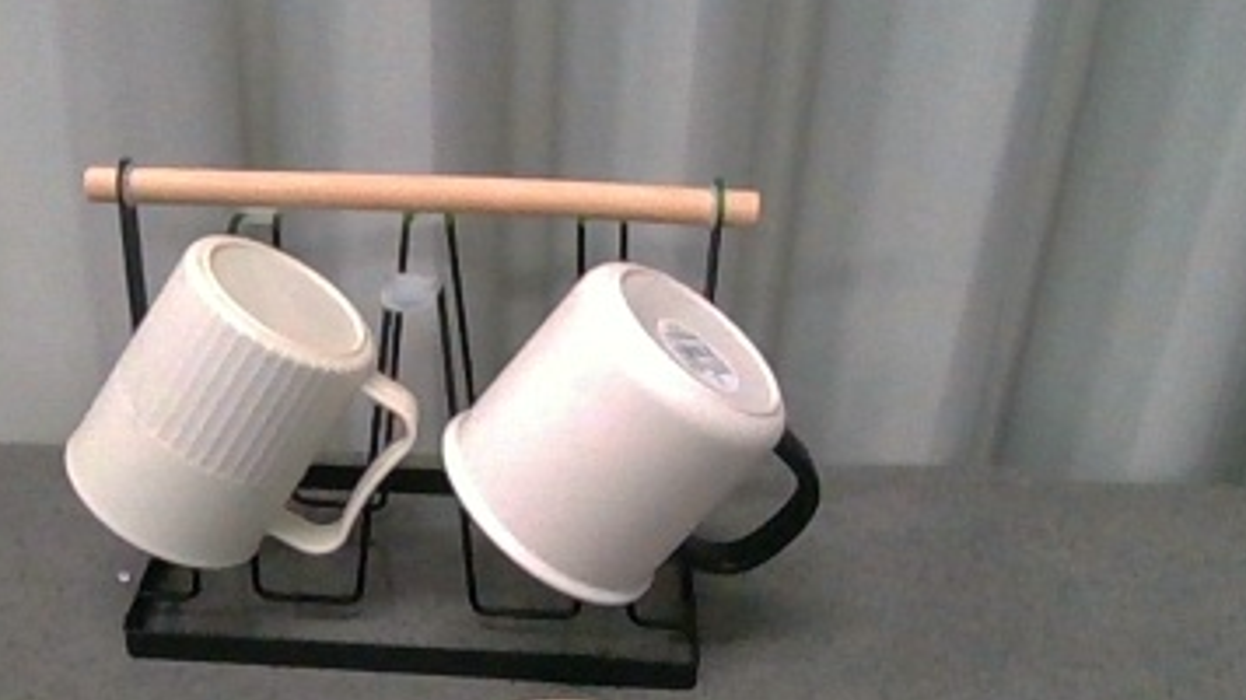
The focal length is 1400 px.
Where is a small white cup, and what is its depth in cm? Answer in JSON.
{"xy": [246, 358], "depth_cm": 46.1}
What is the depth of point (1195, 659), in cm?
56.0
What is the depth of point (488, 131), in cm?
64.6
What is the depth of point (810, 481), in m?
0.498
